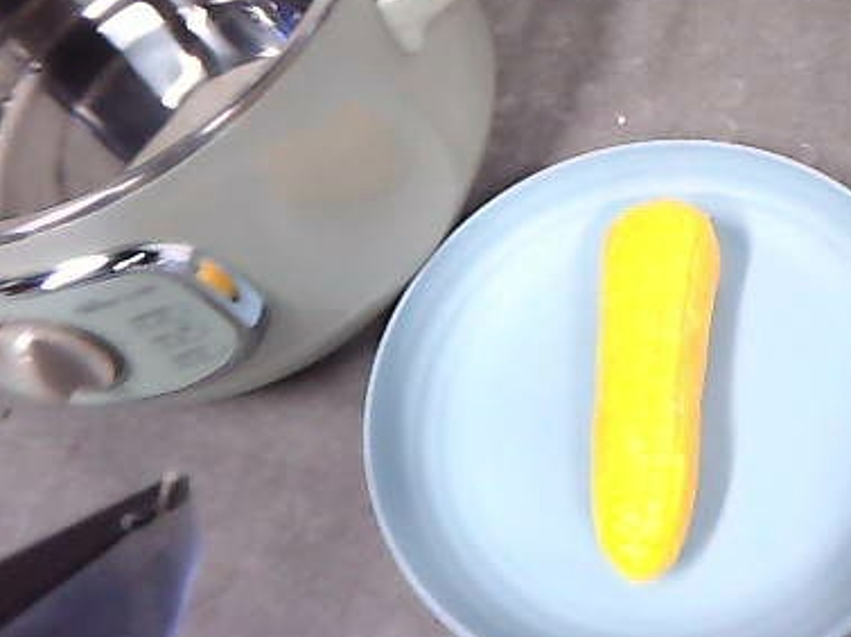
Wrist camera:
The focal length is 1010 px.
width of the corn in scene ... 3.4 centimeters
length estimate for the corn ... 12.8 centimeters
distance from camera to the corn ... 34.5 centimeters
